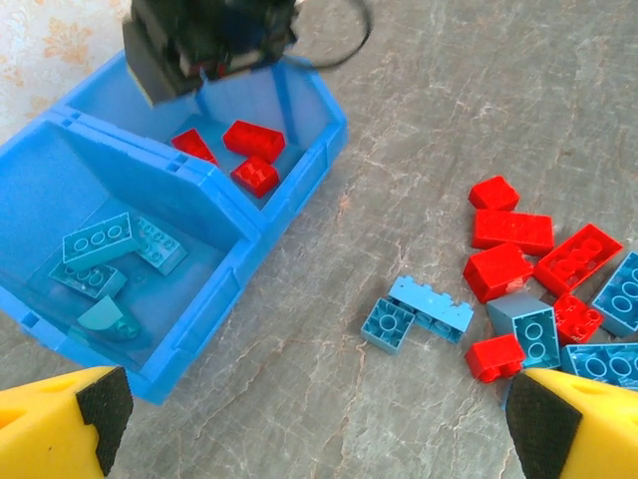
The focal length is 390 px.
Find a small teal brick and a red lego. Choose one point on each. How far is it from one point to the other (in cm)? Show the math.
Small teal brick: pixel (94, 244), depth ≈ 35.4 cm
Red lego: pixel (563, 269), depth ≈ 32.6 cm
Gap across the image ≈ 41.0 cm
Depth gap = 35.4 − 32.6 = 2.8 cm
Total distance = √(gap across the image² + depth gap²) = √(41.0² + 2.8²) = 41.1 cm
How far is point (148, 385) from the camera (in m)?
0.27
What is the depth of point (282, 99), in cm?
40.3
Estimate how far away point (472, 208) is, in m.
0.38
